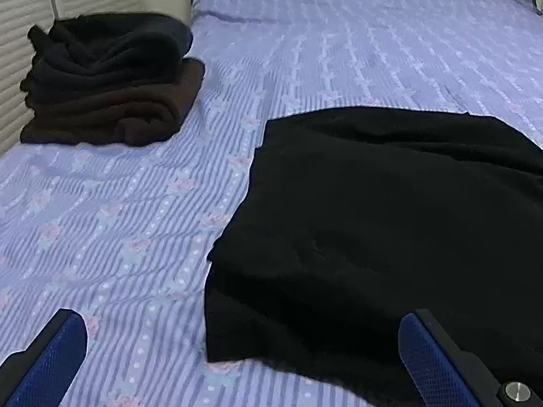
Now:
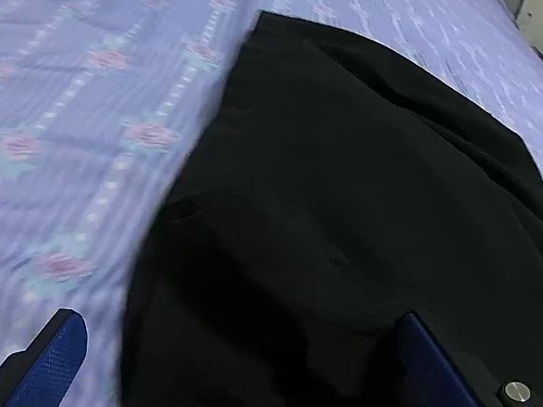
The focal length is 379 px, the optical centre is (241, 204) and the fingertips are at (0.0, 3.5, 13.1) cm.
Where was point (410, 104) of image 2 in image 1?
[390, 138]
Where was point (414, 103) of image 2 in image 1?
[392, 136]
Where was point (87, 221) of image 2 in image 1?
[183, 272]
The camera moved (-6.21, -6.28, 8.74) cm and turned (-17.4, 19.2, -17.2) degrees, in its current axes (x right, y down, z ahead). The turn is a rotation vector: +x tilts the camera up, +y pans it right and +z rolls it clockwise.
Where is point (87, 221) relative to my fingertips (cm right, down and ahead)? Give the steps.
Match in image 1: (183, 272)
Lens distortion: small
With the camera's turn undone = (183, 272) rotated by (17.4, -19.2, 17.2) degrees = (39, 114)
Disparity in y = 114 - 221 = -107 px
Pixels from centre = 114 - 204 = -90 px
Depth = (focal length * move down - pixels from centre * move ahead) / disparity = (379 * (-6.28) - (-90) * 8.74) / (-107) = (-2380.12 - (-786.6)) / (-107) = -1593.52 / (-107) = 14.9 cm
Right of the camera ≈ -6.4 cm
Down from the camera ≈ 0.7 cm
Offset = (right, down, depth) - fingertips = (-6.4, 0.7, 14.9) - (0.0, 3.5, 13.1) = (-6.4, -2.8, 1.8) cm
Between the fingers? no
